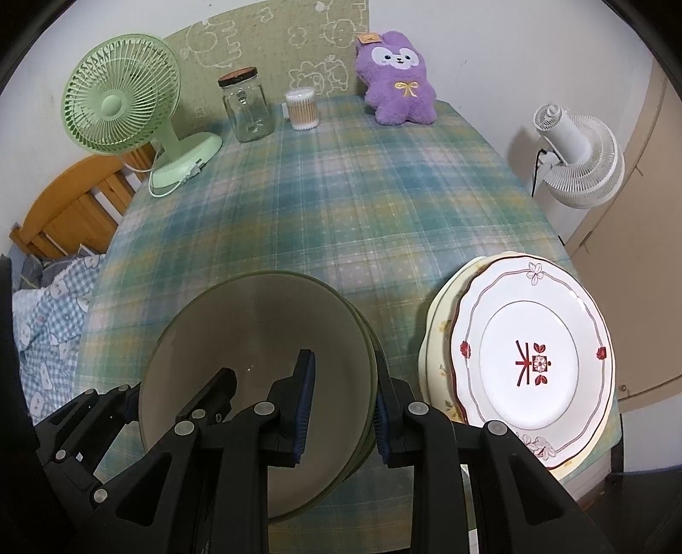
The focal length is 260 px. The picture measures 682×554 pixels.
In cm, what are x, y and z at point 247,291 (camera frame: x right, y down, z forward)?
(-5.1, 0.0, 14.1)

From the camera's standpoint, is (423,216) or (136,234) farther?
(136,234)

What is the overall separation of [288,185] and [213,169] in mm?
171

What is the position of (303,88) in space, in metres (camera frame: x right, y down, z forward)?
(-0.065, -0.365, 0.366)

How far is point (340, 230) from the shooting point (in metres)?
0.286

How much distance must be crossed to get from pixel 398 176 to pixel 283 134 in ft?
0.798

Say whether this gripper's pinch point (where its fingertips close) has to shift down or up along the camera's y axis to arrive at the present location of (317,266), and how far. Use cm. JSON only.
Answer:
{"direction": "up", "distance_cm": 6.2}

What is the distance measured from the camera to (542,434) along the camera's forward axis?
0.139 m

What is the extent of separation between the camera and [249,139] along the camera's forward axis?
1.353ft

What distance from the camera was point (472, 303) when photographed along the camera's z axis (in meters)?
0.177

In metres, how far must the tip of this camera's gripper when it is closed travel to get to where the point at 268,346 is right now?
0.049

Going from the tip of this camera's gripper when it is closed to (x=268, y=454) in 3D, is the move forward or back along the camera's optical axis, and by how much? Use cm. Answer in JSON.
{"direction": "back", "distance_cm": 6.4}

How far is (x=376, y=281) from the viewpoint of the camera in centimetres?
25.2

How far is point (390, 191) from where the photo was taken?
31.1 centimetres

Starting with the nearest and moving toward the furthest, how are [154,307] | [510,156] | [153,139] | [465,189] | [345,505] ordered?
[345,505] → [154,307] → [465,189] → [153,139] → [510,156]

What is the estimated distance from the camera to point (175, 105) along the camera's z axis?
0.273 metres

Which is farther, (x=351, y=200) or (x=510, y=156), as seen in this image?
(x=510, y=156)

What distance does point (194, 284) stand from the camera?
272 mm

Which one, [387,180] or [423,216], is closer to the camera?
[423,216]

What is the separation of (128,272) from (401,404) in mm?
401

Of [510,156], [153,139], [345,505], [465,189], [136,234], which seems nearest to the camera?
[345,505]

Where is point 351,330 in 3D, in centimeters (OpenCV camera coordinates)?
(0.5, 1.7, 11.6)

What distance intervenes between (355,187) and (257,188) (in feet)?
0.454

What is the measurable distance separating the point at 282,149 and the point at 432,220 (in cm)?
27.5

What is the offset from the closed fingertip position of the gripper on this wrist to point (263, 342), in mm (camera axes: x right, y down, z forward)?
(-46, -6, 21)

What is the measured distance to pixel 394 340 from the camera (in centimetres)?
22.3

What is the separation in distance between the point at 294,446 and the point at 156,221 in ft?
1.396
